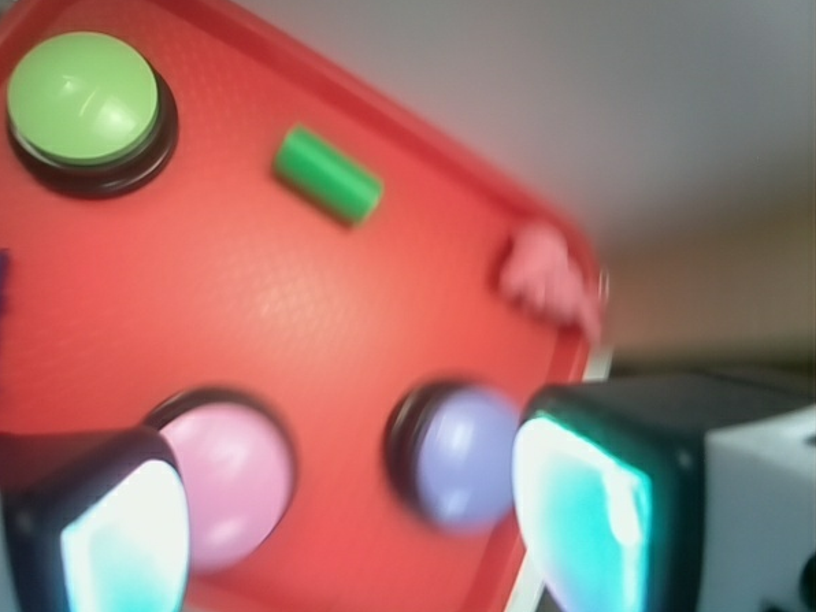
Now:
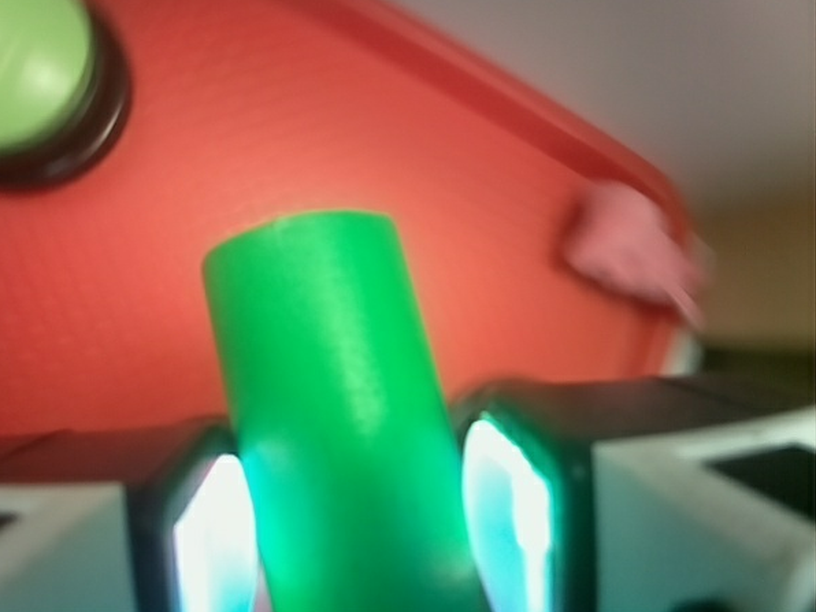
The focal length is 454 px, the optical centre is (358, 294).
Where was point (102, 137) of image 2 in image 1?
[155, 164]
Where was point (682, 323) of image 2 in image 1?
[589, 339]
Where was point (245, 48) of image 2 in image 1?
[263, 110]
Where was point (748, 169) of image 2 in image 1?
[639, 216]
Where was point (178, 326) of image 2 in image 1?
[197, 311]
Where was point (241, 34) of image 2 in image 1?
[260, 100]
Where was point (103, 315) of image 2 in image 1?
[139, 298]
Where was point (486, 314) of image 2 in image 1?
[437, 321]
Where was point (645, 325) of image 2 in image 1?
[565, 339]
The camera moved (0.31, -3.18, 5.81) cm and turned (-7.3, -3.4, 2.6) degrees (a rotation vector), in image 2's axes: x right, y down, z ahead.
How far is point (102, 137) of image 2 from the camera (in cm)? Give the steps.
Match in image 1: (155, 164)
Lens distortion: too large to triangulate
Estimated depth ~ 17.3 cm
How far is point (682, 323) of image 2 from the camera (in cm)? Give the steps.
Match in image 1: (589, 339)
Lens distortion: too large to triangulate
Estimated depth ~ 23.6 cm
